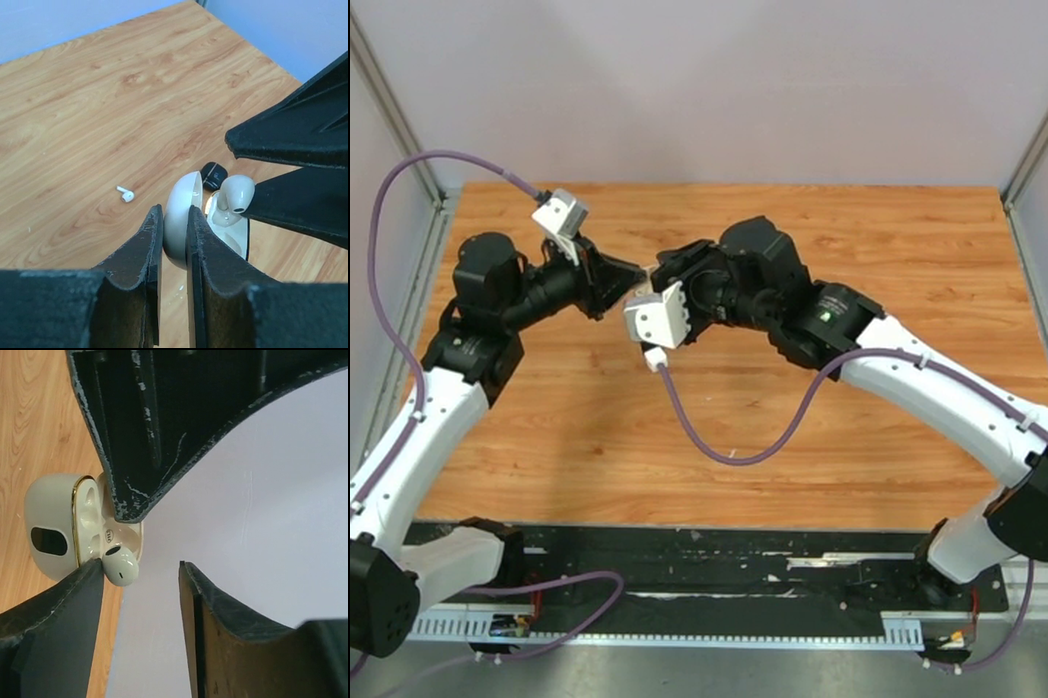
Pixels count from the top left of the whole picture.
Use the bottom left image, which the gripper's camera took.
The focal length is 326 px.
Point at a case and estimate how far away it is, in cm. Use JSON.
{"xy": [52, 528], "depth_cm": 13.7}
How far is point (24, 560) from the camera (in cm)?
46.8
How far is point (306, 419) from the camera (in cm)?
58.3
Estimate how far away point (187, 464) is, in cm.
12.9
